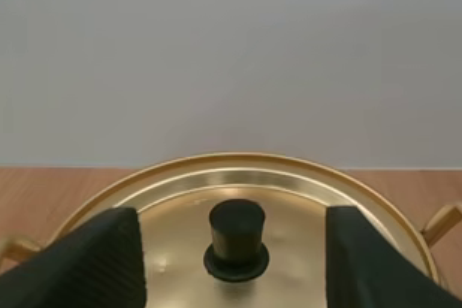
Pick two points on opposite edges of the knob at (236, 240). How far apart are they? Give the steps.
True size ≈ 3.3 cm
Opposite edges: (236, 199), (236, 281)
Apparent size = 281 − 199 = 82 px
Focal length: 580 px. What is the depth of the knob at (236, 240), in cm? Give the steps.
Depth = focal length × true size / apparent size = 580 × 3.3 / 82 = 23.3 cm
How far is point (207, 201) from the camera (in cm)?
28.6
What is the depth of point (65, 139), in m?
0.435
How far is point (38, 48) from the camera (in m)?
0.403
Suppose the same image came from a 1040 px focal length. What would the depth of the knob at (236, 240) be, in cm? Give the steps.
Depth = focal length × true size / apparent size = 1040 × 3.3 / 82 = 41.9 cm
